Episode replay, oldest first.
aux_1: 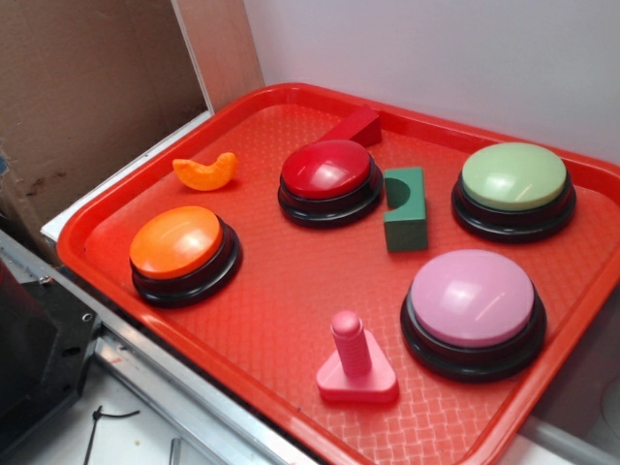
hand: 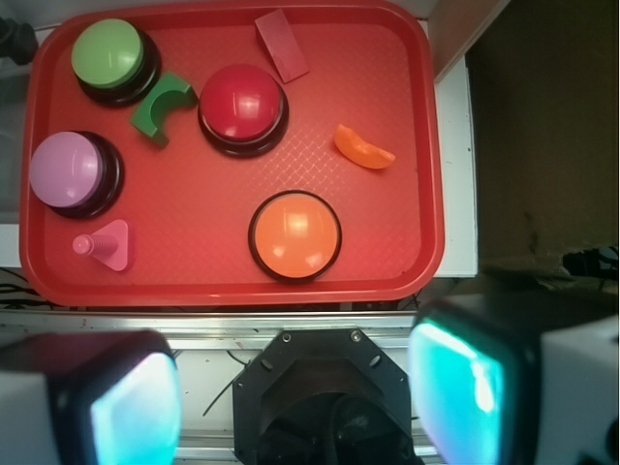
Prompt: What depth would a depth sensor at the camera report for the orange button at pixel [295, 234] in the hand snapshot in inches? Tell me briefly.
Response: I'd say 11.0 inches.

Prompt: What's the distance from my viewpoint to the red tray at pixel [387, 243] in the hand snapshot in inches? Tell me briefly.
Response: About 12.5 inches from the camera.

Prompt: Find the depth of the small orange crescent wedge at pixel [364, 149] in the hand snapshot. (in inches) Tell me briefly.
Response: I'd say 11.8 inches.

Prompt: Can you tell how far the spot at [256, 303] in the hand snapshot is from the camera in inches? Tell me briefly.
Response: The depth is 11.8 inches.

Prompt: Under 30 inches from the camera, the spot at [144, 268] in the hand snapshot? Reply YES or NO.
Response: YES

